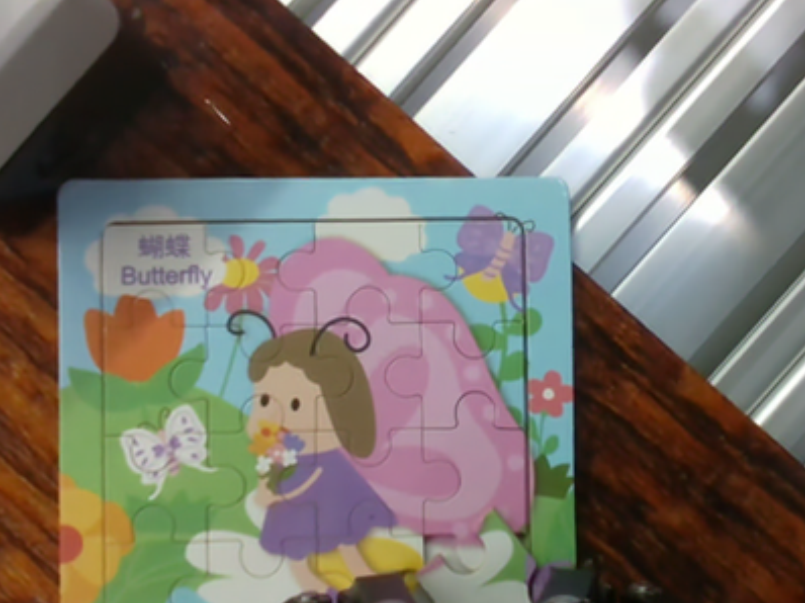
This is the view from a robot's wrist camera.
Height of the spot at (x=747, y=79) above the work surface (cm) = 0.0
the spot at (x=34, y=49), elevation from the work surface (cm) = 6.0
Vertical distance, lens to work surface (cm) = 27.1
